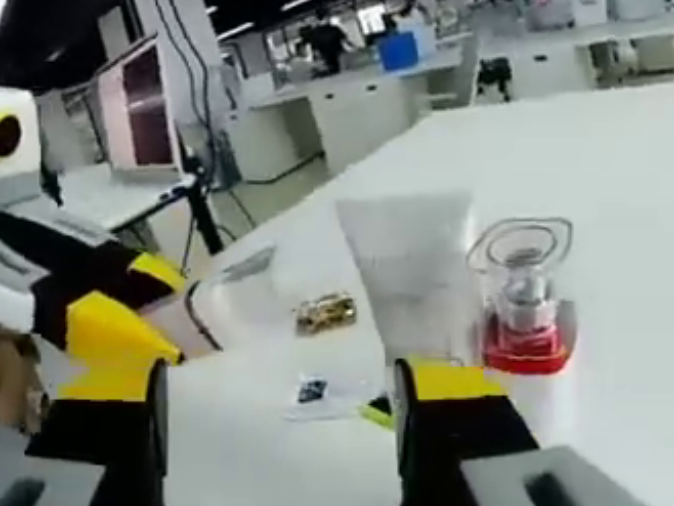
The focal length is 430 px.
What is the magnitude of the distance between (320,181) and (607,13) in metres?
2.56

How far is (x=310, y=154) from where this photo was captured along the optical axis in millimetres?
4017

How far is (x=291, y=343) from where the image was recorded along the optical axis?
42.5 cm

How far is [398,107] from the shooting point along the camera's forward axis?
2.69m

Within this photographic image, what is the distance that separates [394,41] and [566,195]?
2.67 m

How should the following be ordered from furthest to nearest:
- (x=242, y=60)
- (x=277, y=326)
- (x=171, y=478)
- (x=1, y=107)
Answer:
(x=242, y=60)
(x=277, y=326)
(x=171, y=478)
(x=1, y=107)

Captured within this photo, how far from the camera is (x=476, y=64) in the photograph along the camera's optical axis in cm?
194.4

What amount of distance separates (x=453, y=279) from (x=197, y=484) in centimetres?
24.7

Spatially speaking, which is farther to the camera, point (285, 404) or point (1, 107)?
point (285, 404)

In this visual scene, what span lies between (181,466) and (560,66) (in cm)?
237.6

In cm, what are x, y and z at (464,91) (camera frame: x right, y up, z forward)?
(69.2, 82.4, 210.6)

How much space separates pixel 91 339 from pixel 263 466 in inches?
7.38

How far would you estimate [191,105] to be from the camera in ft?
12.74

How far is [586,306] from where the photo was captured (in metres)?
0.33

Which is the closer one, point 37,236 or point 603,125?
point 37,236

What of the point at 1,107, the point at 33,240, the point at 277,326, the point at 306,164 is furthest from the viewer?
the point at 306,164

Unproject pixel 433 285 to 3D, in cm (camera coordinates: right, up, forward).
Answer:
(3.9, -1.4, 17.2)

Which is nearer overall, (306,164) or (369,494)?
(369,494)

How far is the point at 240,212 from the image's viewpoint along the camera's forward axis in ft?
11.05

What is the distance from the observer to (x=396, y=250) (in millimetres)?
176

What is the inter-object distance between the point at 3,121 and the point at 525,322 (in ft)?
0.81

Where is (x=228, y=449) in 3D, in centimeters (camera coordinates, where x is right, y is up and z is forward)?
(-7.9, -15.9, 31.0)

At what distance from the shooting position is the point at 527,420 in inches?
6.40
